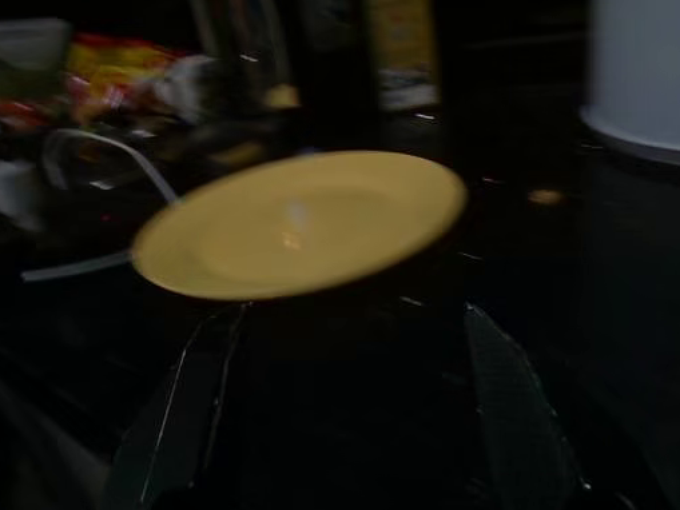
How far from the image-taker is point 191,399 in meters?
0.077

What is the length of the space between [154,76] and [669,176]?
659 millimetres

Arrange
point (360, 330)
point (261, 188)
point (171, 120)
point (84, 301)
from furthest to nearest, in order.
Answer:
point (171, 120), point (261, 188), point (84, 301), point (360, 330)

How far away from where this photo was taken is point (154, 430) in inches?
2.87

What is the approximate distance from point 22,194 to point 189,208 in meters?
0.119

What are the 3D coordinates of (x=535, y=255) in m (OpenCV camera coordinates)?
(0.097, 0.000, 0.277)

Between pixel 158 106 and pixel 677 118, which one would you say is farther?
pixel 158 106

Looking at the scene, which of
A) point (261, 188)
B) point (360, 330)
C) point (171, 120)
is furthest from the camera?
point (171, 120)

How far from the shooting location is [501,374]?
0.312 ft

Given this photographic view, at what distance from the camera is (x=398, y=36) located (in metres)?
0.561

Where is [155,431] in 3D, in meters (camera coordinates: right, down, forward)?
(-0.025, 0.024, 0.073)

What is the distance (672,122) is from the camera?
0.343m

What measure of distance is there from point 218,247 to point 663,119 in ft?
0.952

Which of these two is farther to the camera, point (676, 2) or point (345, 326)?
point (676, 2)

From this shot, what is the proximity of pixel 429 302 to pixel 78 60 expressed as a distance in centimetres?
73.3

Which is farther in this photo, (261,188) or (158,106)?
(158,106)

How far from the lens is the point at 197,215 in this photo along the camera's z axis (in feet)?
1.220

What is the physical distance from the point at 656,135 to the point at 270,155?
0.305 metres

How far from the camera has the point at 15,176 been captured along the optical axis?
0.365m

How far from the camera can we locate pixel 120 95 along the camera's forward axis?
75.1 cm

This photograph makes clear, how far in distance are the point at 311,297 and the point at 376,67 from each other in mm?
381

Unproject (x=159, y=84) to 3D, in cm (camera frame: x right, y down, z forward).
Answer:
(-25.1, -23.7, 73.4)

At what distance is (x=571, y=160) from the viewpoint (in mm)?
383
